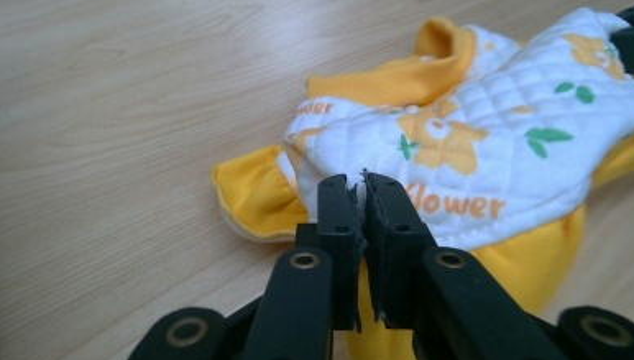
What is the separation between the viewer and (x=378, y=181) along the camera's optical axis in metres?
0.099

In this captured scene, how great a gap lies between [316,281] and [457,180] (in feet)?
0.188

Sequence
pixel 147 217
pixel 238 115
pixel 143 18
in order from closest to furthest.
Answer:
pixel 147 217, pixel 238 115, pixel 143 18

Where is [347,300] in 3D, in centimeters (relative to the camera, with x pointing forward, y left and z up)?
(7.8, -0.7, -2.6)

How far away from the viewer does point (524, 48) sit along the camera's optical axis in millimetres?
167

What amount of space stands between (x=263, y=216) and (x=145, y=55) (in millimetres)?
145

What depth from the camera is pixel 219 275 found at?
15.2 cm

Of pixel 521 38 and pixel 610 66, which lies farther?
pixel 521 38

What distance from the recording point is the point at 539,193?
96mm

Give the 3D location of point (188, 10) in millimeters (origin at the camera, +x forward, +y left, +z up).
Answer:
(248, 89, 117)

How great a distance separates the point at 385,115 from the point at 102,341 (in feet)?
0.450

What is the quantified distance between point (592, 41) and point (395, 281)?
6.18 inches

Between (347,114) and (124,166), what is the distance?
0.113m

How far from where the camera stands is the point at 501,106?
5.13 inches

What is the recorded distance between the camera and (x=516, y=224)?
95 millimetres

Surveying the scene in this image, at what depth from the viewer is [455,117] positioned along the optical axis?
0.135 m

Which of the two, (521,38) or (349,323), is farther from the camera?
(521,38)

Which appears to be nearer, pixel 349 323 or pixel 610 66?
pixel 349 323

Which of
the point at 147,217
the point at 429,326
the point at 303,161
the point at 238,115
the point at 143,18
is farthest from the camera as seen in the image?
the point at 143,18

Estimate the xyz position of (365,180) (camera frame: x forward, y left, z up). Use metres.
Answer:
(0.108, -0.015, 0.000)

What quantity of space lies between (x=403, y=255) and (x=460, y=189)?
0.035 meters

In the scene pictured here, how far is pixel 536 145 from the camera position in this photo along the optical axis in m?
0.105

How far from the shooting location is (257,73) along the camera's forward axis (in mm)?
219
